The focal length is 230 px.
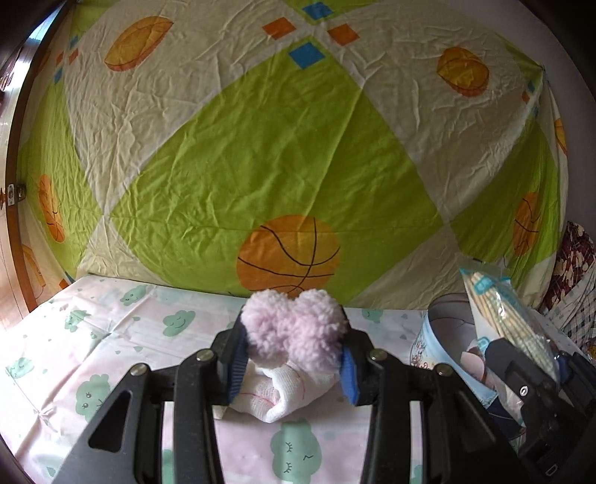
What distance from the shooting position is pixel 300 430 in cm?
16.2

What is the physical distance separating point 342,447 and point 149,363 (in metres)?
0.22

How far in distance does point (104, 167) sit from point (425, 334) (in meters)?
0.52

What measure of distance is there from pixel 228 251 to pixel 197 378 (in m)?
0.26

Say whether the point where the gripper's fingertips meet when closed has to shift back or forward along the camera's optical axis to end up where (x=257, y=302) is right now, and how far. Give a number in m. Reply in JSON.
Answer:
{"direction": "back", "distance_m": 0.031}

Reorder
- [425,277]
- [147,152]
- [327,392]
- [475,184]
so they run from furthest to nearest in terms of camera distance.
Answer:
1. [425,277]
2. [475,184]
3. [147,152]
4. [327,392]

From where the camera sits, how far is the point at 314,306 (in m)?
0.09

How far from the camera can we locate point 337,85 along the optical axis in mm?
231

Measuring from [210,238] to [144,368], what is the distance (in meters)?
0.26

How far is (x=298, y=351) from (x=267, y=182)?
9.17 inches

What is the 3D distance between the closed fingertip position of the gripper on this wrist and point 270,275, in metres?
0.21

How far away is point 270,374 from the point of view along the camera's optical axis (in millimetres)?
184

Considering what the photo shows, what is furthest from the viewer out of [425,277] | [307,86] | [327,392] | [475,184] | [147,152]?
[425,277]

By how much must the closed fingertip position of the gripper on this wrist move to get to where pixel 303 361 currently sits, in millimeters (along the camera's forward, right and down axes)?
(-49, 5, 7)

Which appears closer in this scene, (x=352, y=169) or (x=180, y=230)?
(x=352, y=169)

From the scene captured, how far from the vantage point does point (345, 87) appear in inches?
9.11

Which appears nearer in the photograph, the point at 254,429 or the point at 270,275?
the point at 254,429

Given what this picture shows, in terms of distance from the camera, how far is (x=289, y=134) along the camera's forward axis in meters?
0.25

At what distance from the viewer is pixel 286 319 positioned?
89mm

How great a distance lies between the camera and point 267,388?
186 mm

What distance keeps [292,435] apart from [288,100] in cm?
36.4

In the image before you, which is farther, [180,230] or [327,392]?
[180,230]

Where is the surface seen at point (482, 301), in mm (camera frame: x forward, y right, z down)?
(88, 103, 25)

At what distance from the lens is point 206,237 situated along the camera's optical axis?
0.30 meters

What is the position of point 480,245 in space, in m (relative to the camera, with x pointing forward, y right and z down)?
(0.339, 0.378, -0.018)

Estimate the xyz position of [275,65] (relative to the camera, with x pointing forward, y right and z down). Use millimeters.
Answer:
(220, -20, -246)

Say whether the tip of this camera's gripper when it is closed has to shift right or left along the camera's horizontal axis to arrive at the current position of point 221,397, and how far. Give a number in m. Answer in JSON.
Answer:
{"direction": "left", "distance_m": 0.024}
